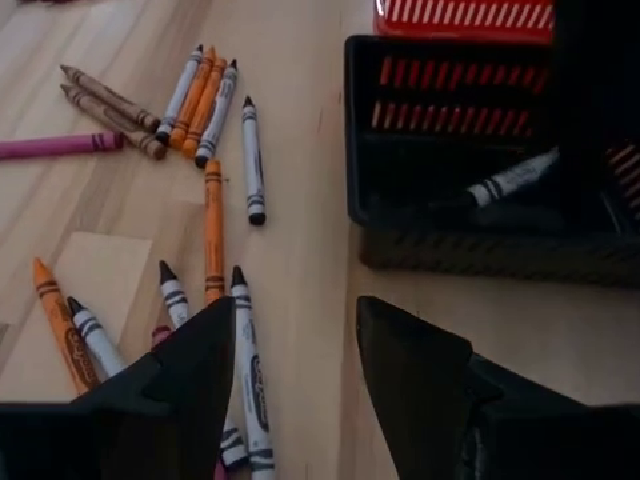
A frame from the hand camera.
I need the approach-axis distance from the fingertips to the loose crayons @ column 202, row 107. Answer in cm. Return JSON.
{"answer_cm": 16.7}

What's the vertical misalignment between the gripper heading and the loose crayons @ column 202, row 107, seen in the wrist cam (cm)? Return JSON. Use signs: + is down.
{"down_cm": -4.4}

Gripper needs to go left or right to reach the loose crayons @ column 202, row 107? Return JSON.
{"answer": "left"}

